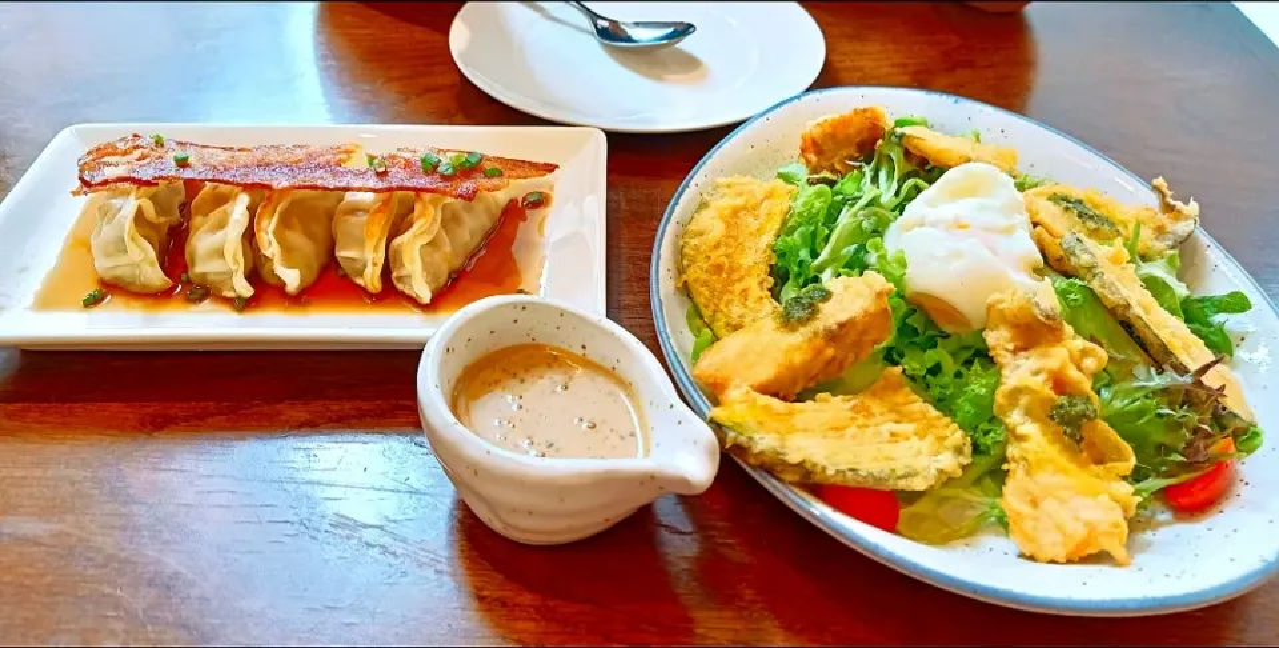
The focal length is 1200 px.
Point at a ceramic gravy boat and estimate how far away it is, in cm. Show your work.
Location: (558, 479)
Endpoints: (420, 364), (700, 492)
Size in pixels = sqrt((700 - 420)^2 + (492 - 364)^2) = 308 px
Real size ≈ 9.3 cm
Depth = focal length * real size / size in pixels = 1200 * 9.3 / 308 = 36.2 cm
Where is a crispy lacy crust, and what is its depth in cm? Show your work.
Location: (291, 170)
Endpoints: (83, 162), (554, 170)
Size in pixels = sqrt((554 - 83)^2 + (170 - 162)^2) = 471 px
Real size ≈ 18.7 cm
Depth = focal length * real size / size in pixels = 1200 * 18.7 / 471 = 47.6 cm
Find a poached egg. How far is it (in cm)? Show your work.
Location: (966, 246)
Endpoints: (955, 332), (977, 163)
Size in pixels = sqrt((977 - 955)^2 + (332 - 163)^2) = 170 px
Real size ≈ 6.3 cm
Depth = focal length * real size / size in pixels = 1200 * 6.3 / 170 = 44.5 cm
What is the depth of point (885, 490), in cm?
38.0
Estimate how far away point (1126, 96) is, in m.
0.658
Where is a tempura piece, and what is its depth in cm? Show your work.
Location: (1057, 438)
Endpoints: (1022, 294), (1086, 555)
Size in pixels = sqrt((1086 - 1022)^2 + (555 - 294)^2) = 269 px
Real size ≈ 8.8 cm
Depth = focal length * real size / size in pixels = 1200 * 8.8 / 269 = 39.3 cm
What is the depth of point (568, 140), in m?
0.535
